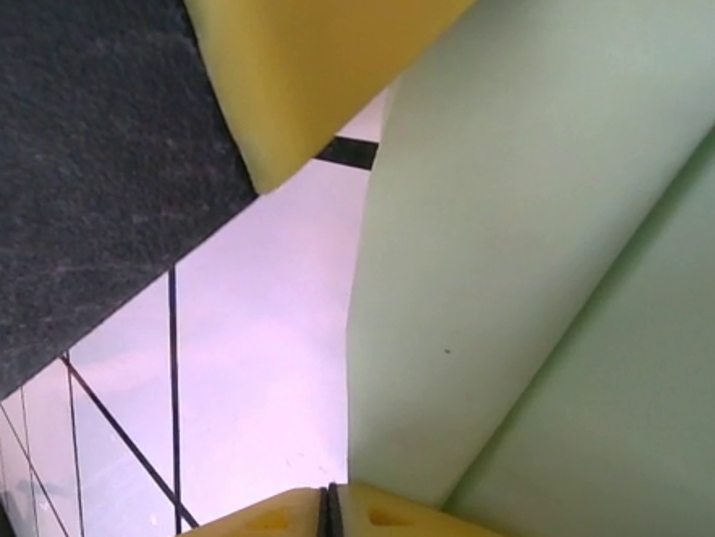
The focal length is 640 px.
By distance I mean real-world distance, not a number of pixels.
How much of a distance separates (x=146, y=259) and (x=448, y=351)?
0.144 ft

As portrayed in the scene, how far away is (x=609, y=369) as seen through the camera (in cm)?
6.6

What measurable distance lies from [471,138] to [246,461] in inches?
3.42

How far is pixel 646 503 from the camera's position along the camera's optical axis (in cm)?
6.4

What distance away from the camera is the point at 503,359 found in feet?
0.25

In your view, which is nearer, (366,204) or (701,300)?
(701,300)

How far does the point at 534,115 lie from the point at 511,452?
3.9 centimetres

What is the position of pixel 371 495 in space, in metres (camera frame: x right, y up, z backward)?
(0.002, -0.030, -0.084)

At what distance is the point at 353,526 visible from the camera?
0.07 metres

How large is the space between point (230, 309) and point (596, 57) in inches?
3.37

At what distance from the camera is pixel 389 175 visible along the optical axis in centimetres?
8.6

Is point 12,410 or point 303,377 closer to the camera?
point 303,377

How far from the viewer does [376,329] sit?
9.2 cm

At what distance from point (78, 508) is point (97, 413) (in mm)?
76

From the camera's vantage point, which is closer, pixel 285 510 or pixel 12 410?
pixel 285 510

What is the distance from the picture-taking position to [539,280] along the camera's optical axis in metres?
0.07

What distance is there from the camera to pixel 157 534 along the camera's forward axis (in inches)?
7.22

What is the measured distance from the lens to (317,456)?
11.0cm

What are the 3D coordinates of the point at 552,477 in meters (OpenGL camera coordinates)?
(0.022, -0.024, -0.073)

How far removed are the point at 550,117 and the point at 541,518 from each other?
4.5cm

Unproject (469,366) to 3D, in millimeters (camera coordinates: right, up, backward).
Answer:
(14, -12, -80)

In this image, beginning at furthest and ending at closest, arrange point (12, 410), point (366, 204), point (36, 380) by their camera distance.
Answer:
point (12, 410) → point (36, 380) → point (366, 204)

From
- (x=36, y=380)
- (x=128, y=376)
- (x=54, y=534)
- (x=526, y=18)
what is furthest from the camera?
(x=54, y=534)
